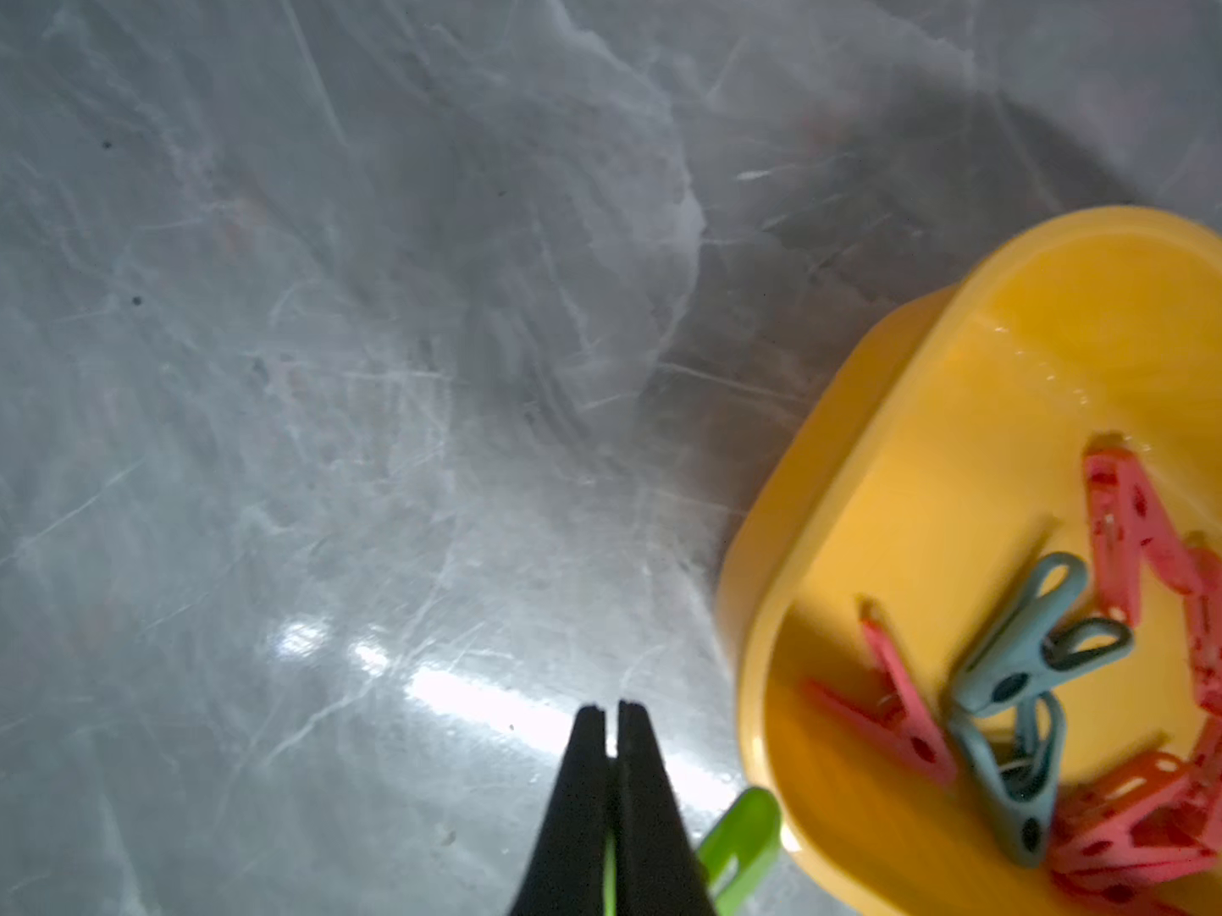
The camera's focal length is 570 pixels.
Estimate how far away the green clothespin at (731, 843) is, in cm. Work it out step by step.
Physical span ≈ 1.1 cm
Edges: (712, 828), (768, 873)
Span in pixels = sqrt((768 - 712)^2 + (873 - 828)^2) = 72 px
Distance from the camera = focal length * physical span / span in pixels = 570 * 1.1 / 72 = 8.7 cm
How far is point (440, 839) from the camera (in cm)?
18.7
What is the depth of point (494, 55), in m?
0.176
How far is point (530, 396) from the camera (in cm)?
18.2
